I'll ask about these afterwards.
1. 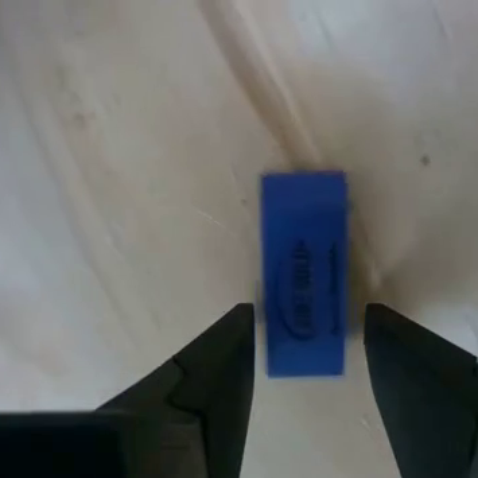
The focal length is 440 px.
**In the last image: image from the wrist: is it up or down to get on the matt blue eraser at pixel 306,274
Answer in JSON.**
{"estimate": "up"}

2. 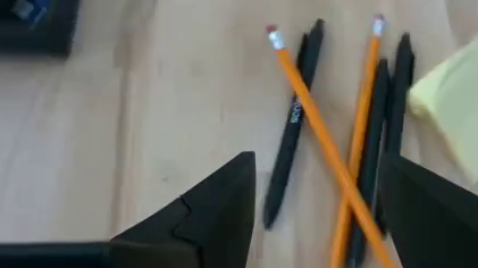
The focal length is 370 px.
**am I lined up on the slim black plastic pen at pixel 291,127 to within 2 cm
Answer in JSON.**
{"estimate": false}

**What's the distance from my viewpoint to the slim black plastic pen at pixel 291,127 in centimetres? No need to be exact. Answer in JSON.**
{"estimate_cm": 24}

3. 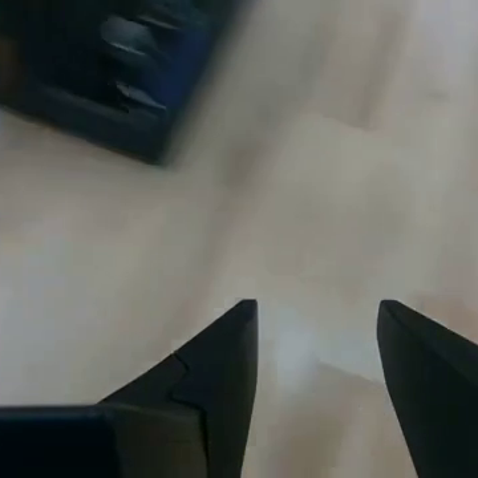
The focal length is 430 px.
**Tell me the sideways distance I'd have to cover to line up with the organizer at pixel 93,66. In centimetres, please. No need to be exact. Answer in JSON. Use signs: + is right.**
{"right_cm": -11}

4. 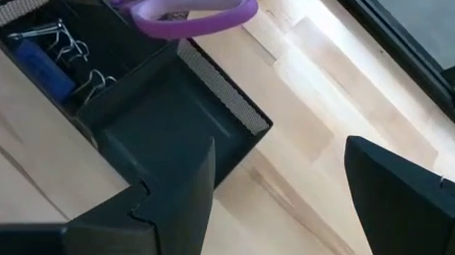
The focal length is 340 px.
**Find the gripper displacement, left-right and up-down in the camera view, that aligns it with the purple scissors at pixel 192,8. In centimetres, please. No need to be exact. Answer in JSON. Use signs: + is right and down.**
{"right_cm": -5, "down_cm": -3}

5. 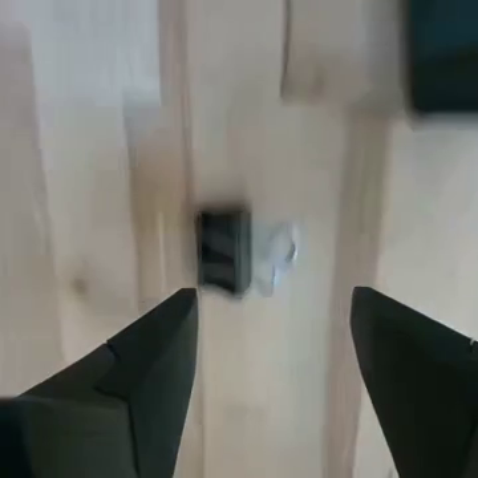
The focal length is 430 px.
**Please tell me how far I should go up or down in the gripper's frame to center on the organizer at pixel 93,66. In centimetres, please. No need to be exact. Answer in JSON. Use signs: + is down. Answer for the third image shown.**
{"down_cm": -7}

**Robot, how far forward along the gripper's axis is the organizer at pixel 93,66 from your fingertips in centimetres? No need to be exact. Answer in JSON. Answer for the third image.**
{"estimate_cm": 14}

